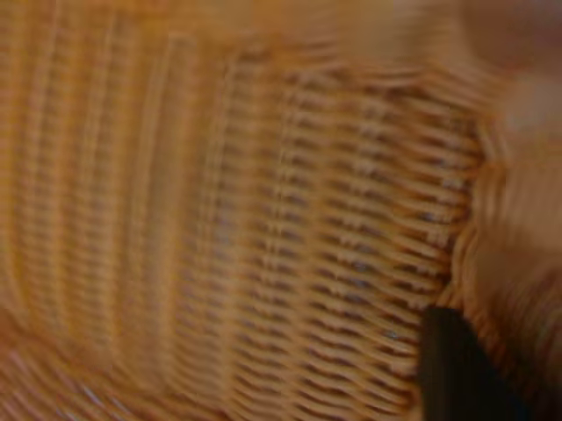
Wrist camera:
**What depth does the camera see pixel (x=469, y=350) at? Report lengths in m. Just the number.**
0.103

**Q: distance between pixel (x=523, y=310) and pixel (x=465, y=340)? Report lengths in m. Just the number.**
0.016

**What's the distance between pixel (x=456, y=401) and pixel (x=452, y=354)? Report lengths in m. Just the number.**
0.016

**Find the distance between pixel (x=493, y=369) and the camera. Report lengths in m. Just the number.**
0.097

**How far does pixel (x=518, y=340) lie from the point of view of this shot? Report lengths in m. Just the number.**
0.114

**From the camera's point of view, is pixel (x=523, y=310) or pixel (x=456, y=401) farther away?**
pixel (x=523, y=310)

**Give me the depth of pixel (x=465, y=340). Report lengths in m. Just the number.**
0.107

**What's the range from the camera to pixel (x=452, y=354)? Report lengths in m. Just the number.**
0.104

